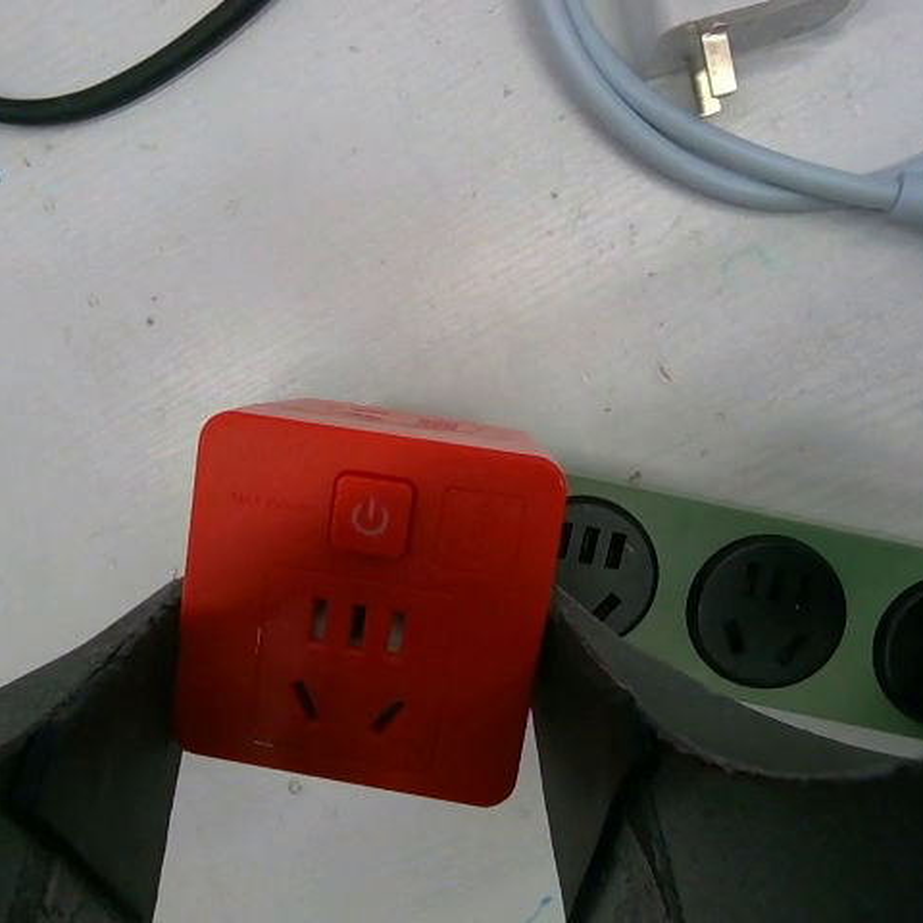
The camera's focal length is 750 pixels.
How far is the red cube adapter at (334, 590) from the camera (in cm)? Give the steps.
Actual span: about 5.7 cm
Opposite edges: (187, 566), (544, 626)
Apparent span = sqrt((544 - 187)^2 + (626 - 566)^2) = 362 px
Distance = focal length * actual span / apparent span = 750 * 5.7 / 362 = 11.8 cm
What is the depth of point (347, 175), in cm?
20.8
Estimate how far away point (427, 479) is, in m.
0.115
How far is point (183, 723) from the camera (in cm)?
12.2
